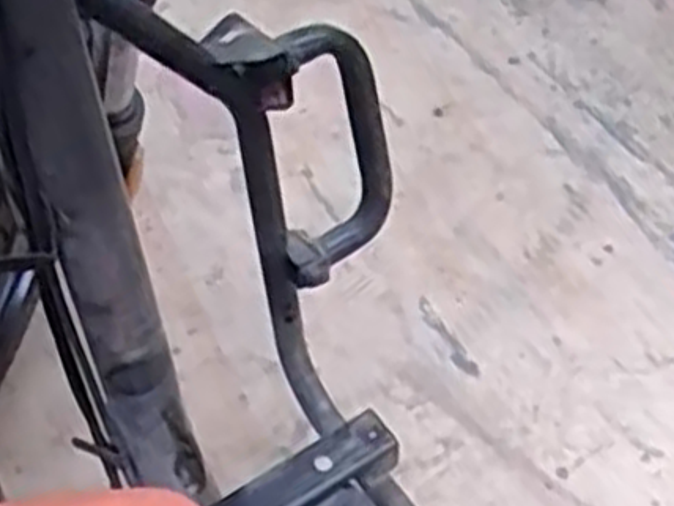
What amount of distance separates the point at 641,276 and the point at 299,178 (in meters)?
0.35

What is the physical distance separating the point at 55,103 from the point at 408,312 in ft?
1.95

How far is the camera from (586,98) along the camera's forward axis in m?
1.20

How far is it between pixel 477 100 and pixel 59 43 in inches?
30.79

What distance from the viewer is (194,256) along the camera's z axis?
1.03 metres

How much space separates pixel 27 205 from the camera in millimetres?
502

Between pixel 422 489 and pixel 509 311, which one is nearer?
pixel 422 489

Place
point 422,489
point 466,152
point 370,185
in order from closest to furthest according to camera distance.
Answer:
point 370,185, point 422,489, point 466,152

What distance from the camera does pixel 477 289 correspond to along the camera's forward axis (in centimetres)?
104.1

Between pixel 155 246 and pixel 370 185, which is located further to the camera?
pixel 155 246

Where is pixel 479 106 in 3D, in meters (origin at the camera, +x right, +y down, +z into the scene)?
(0.156, -0.161, 1.182)

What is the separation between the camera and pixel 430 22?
1259mm

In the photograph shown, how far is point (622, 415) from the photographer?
0.97m

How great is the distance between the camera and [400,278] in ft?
3.44

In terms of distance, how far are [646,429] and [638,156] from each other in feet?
1.07

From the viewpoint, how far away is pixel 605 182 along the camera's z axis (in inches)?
44.35

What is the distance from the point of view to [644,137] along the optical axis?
1176mm

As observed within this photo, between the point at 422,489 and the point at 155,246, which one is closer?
the point at 422,489

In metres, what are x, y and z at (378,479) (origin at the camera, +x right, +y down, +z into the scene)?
(0.025, 0.134, 0.652)

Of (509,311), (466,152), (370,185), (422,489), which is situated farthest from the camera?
(466,152)

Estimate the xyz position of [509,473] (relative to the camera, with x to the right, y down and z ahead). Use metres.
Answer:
(0.146, 0.186, 0.933)

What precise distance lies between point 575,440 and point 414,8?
569mm

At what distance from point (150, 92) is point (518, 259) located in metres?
0.43
